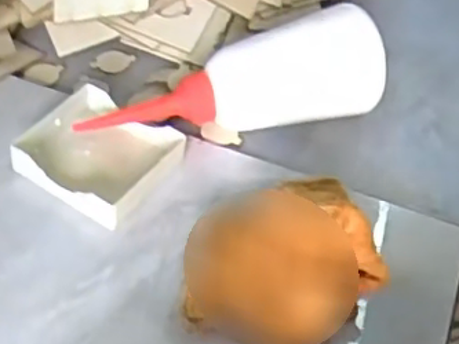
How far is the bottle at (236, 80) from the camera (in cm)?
46.1
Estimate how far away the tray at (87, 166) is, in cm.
44.6
